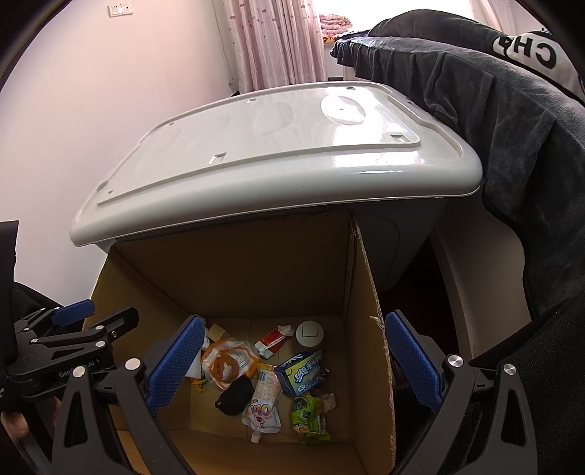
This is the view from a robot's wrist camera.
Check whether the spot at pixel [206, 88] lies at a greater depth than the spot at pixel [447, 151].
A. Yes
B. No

A

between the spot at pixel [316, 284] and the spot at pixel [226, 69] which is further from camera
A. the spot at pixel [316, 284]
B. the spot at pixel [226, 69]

B

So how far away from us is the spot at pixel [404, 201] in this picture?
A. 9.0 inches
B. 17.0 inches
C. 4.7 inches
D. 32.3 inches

A

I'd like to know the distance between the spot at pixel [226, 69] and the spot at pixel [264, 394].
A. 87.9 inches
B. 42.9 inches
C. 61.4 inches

A

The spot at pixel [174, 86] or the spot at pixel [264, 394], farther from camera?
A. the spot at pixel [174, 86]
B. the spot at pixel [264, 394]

A

